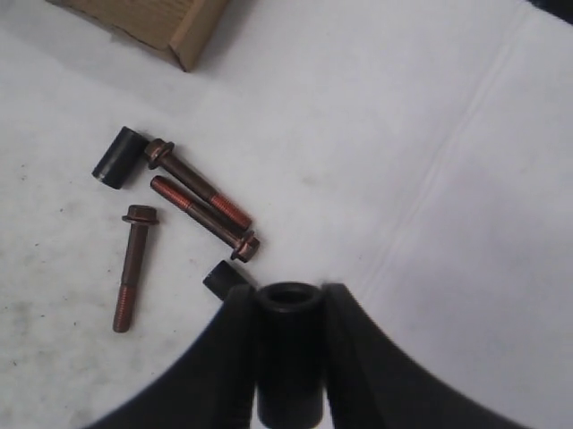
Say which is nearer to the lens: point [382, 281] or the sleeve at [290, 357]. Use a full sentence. In the depth comparison of point [382, 281] and the sleeve at [290, 357], the closer one is the sleeve at [290, 357].
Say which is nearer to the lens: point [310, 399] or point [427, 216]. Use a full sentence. In the depth comparison of point [310, 399] and point [427, 216], the closer one is point [310, 399].
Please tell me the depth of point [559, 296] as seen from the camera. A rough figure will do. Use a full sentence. Along the camera's viewing axis, point [559, 296] is 26 cm out.
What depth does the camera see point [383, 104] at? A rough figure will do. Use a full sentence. The camera is separated from point [383, 104] by 27 cm.
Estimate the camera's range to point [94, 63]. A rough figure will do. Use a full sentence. Along the camera's viewing axis, point [94, 63] is 27 cm out.
